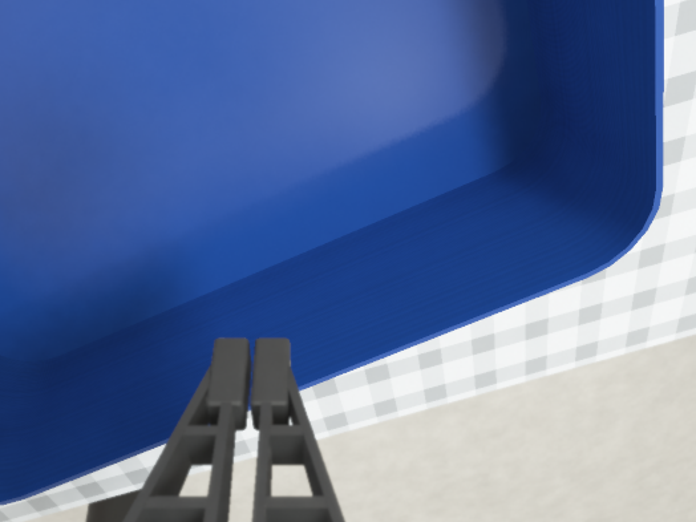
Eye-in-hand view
For this image, determine the depth of the bin @ (206, 160). (in centimetres) Just the number.
=> 20.6
the surface at (94, 250) or the surface at (664, 355) nearer to camera
=> surface at (94, 250)
Depth-wise, which is further back, the surface at (652, 306) or the surface at (122, 118)?
=> surface at (652, 306)
Say the depth of the surface at (597, 348). (in centimetres) Just the number.
=> 32.0
How far does the camera sit from the surface at (577, 170)? (in centimetres) Just the number.
=> 20.5
Give the depth of the surface at (284, 126) relative to the camera. (in centimetres) Just the number.
=> 20.6
Work out how far the bin @ (206, 160) is from the surface at (664, 355). (in centimetres) Just the number.
=> 156.7
